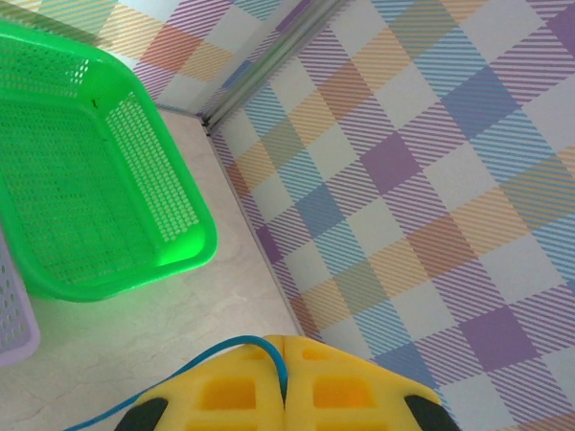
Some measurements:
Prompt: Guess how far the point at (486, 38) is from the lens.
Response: The camera is 60.9 centimetres from the point at (486, 38).

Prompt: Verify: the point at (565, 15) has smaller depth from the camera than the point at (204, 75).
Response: Yes

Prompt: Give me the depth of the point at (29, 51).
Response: 48.9 centimetres.

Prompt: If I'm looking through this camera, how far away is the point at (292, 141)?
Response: Approximately 81.6 centimetres.

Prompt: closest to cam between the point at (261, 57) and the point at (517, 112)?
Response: The point at (517, 112) is nearer the lens.

